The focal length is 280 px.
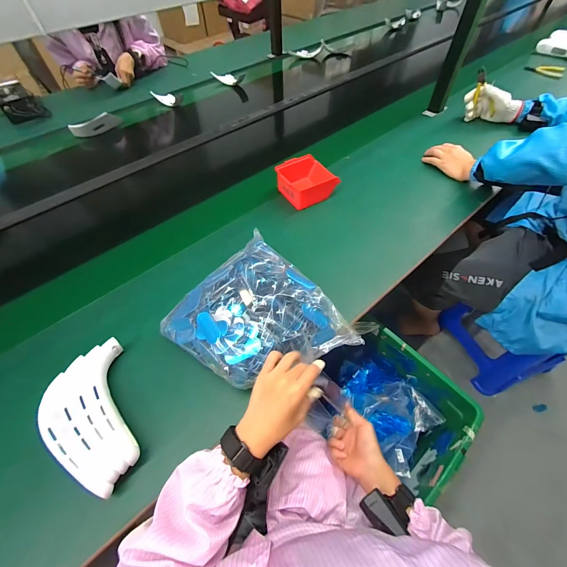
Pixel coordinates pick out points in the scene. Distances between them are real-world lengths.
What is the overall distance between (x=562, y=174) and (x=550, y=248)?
361 millimetres

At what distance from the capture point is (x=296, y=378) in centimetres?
38.2

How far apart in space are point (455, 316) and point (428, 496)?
0.826 meters

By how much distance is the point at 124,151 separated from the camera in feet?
4.467

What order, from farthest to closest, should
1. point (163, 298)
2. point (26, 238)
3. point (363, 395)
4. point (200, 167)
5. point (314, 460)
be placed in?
point (200, 167)
point (26, 238)
point (363, 395)
point (163, 298)
point (314, 460)

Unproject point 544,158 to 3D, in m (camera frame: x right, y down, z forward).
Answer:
(0.514, -0.246, 0.547)

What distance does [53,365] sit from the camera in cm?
51.3

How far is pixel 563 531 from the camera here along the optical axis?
95.7cm

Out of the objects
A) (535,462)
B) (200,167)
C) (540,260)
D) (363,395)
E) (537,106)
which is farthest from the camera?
(200,167)

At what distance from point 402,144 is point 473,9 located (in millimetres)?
361

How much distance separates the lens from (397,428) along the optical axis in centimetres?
66.1

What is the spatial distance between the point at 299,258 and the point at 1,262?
52.37 inches

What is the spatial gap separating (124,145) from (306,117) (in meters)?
1.104

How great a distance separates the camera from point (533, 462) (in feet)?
3.436

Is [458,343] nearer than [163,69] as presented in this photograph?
Yes

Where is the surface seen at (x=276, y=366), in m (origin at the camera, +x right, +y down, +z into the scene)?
(-0.009, 0.118, 0.394)

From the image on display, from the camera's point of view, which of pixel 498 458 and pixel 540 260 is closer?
pixel 540 260

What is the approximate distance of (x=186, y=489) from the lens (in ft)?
1.056

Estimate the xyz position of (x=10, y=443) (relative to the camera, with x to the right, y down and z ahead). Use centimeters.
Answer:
(-47.5, 28.0, 48.3)

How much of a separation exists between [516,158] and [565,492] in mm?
1188

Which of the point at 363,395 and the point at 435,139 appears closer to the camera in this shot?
the point at 363,395

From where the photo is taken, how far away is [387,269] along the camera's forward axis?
72.8cm

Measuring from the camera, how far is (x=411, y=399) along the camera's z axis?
674mm
